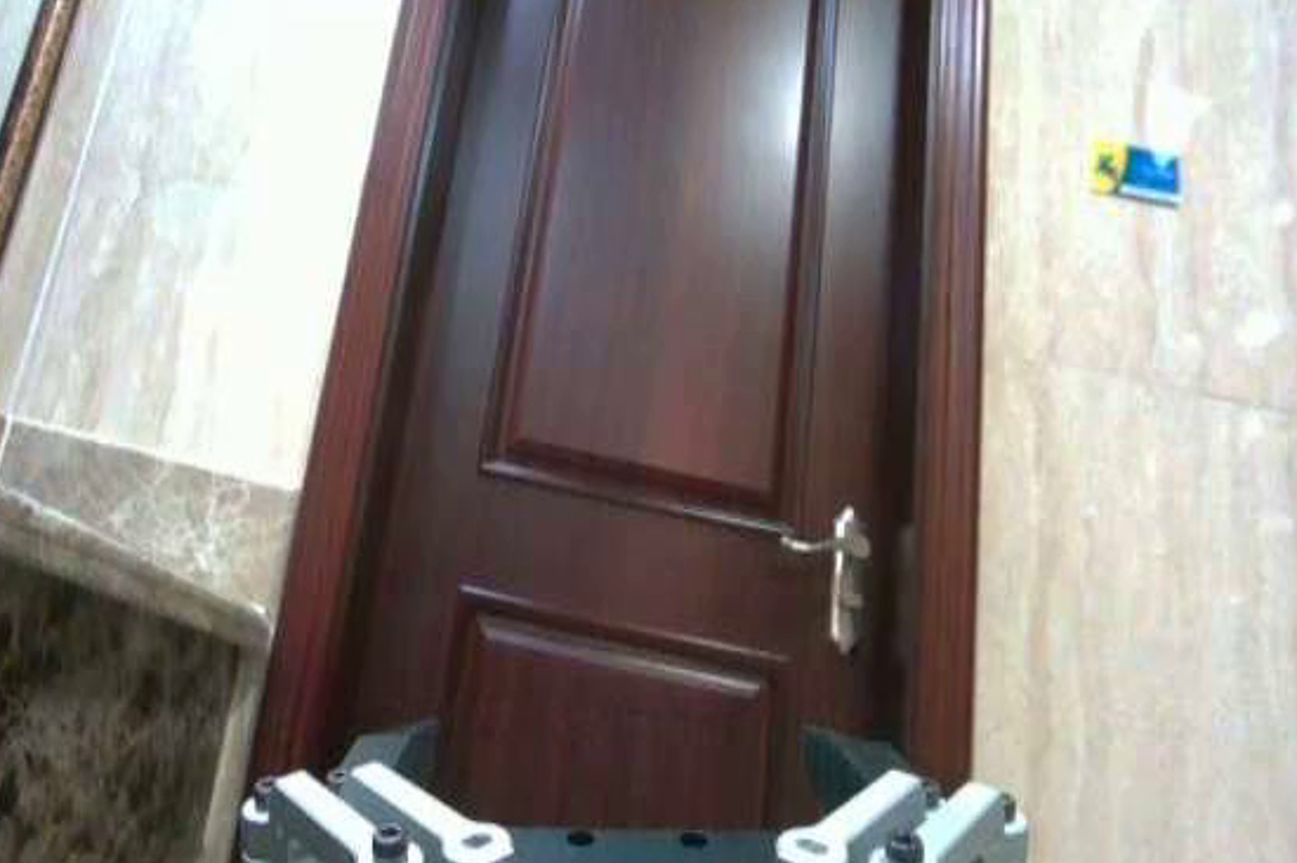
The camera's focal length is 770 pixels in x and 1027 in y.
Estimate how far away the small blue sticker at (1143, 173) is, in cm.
109.7
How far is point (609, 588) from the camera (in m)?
1.044
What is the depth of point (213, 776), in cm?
86.8
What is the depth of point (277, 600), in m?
0.909
